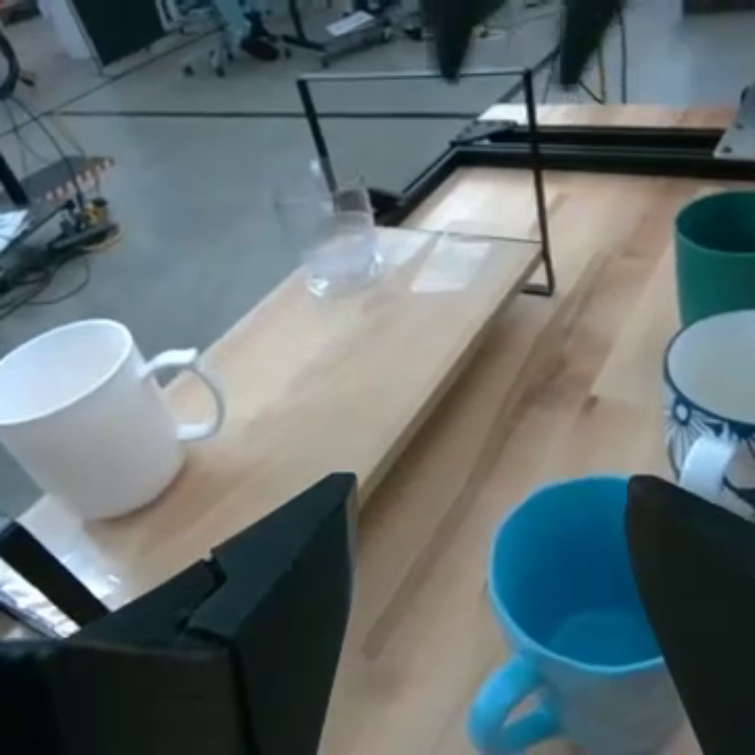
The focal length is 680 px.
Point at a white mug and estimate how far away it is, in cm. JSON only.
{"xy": [91, 412], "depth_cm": 34.3}
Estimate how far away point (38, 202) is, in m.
3.085
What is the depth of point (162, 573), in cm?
36.0
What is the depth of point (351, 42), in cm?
440.4
